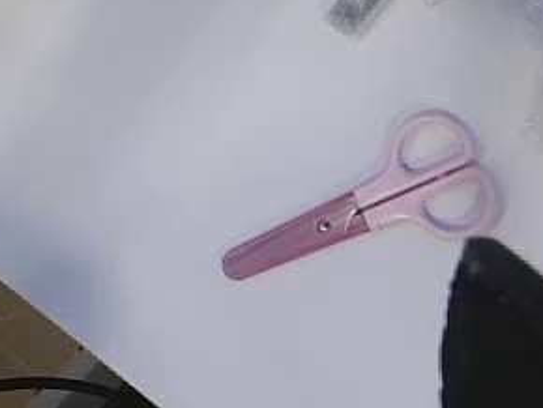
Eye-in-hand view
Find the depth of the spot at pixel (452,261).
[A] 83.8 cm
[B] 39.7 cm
B

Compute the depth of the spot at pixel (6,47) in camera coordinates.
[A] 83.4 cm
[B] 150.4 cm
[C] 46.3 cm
C

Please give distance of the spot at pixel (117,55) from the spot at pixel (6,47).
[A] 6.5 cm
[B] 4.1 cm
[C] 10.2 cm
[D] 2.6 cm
A

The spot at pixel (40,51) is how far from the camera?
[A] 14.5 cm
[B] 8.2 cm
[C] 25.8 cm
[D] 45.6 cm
D

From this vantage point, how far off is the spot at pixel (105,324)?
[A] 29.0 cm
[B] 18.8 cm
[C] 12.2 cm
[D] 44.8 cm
D

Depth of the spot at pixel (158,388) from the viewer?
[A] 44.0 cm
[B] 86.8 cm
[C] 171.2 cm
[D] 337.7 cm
A

